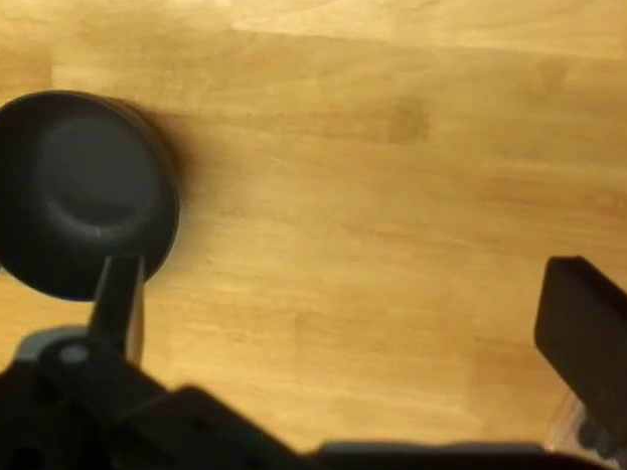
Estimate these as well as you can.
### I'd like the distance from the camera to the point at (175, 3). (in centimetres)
54.2 cm.

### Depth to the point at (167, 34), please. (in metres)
0.551 m.

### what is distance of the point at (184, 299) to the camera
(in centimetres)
63.5 cm.

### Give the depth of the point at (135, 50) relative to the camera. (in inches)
21.9 in.

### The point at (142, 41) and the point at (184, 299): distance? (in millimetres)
222 mm.

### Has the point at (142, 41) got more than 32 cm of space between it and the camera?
Yes.

